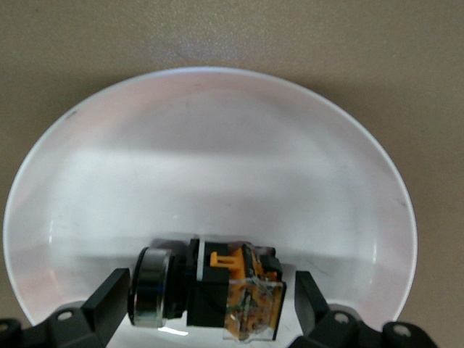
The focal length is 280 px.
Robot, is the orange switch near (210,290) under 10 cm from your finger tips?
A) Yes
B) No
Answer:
A
